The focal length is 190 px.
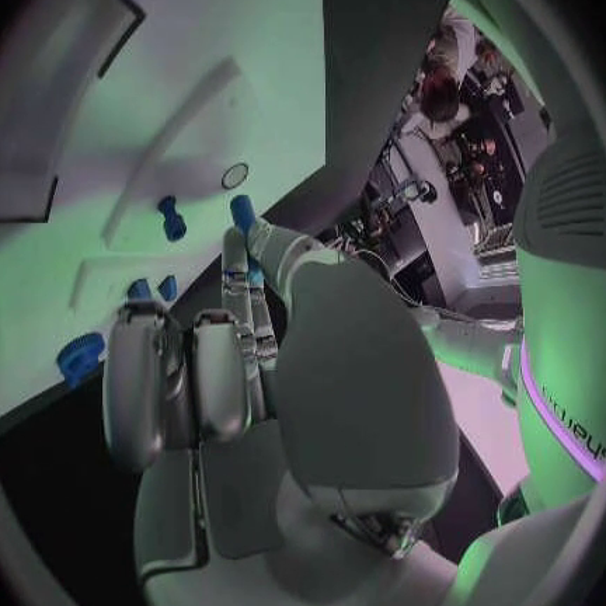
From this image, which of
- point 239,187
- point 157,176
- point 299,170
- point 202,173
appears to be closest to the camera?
point 157,176

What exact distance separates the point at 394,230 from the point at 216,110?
1.50 meters

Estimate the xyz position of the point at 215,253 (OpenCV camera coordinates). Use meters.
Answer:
(-0.109, -0.050, 0.215)

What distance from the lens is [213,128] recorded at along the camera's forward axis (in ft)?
0.26

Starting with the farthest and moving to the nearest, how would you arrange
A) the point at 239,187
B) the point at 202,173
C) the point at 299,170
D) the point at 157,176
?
the point at 299,170 > the point at 239,187 > the point at 202,173 > the point at 157,176

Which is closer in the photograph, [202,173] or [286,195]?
[202,173]

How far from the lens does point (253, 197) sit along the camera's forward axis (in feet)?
0.55

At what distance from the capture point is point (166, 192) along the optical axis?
8.6 centimetres

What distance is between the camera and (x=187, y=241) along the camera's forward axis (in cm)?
14.8

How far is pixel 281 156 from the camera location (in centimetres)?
14.4

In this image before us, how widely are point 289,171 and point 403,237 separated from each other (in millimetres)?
1408

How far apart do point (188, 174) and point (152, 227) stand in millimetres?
41

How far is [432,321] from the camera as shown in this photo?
1.292 feet

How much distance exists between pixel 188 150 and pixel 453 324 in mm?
521

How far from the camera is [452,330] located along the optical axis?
0.36 meters

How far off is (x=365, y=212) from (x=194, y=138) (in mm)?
537

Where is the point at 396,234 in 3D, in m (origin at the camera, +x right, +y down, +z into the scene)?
(0.715, -0.417, 1.304)

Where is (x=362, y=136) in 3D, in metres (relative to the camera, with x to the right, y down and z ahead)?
(0.078, -0.171, 0.199)

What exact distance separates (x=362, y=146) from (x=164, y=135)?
25.0cm

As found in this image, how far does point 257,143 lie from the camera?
0.369ft

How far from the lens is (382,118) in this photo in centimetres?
18.1

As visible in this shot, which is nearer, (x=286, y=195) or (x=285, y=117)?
(x=285, y=117)
